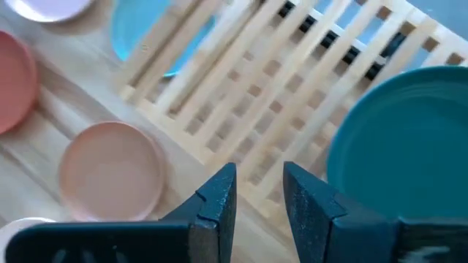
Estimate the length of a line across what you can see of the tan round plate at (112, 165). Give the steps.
Actual size ~ 18.8 cm
Opposite edges: (59, 171), (165, 171)
Size in pixels = 165 - 59 = 106 px
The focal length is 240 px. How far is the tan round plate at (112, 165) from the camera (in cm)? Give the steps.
Depth = focal length * actual size / size in pixels = 240 * 18.8 / 106 = 42.6 cm
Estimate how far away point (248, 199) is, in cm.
23.5
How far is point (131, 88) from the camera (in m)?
0.250
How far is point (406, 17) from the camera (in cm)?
23.3
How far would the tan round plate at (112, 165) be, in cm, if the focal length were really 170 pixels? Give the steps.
Depth = focal length * actual size / size in pixels = 170 * 18.8 / 106 = 30.2 cm
